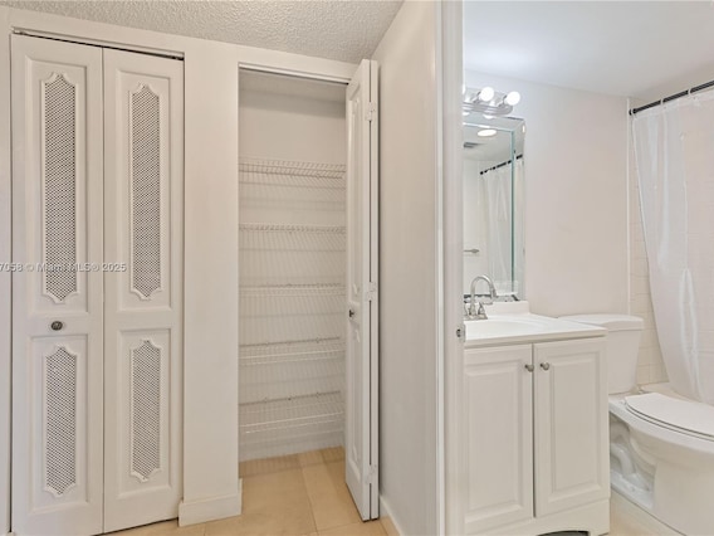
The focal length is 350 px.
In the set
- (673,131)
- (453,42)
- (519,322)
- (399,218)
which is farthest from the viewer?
(673,131)

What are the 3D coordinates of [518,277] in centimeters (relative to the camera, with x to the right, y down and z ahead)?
(95, 6, 199)

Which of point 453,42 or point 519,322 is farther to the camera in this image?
point 519,322

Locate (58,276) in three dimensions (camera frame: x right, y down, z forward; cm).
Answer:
(-125, 3, 149)

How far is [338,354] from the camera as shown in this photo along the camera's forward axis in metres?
2.23

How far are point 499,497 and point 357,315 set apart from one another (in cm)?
92

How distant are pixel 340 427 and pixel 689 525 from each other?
1.73 meters

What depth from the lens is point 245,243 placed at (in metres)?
2.07

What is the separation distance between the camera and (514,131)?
6.53 feet

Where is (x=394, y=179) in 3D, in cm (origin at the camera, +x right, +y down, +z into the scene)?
(16, -38, 146)

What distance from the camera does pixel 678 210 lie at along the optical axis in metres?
2.00

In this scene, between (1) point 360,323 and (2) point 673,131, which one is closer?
(1) point 360,323

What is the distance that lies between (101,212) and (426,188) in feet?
4.50

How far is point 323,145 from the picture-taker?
86.5 inches

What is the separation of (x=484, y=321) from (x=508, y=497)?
74 centimetres

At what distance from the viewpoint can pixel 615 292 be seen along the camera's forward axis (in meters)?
2.17

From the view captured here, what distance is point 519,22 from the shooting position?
5.03 ft

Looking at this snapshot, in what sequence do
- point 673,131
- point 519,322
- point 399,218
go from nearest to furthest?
point 399,218
point 519,322
point 673,131

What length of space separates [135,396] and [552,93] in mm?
2748

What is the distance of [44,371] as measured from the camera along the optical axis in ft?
4.82

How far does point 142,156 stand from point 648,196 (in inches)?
112

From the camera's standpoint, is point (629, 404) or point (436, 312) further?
point (629, 404)

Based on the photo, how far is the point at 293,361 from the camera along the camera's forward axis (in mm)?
2177
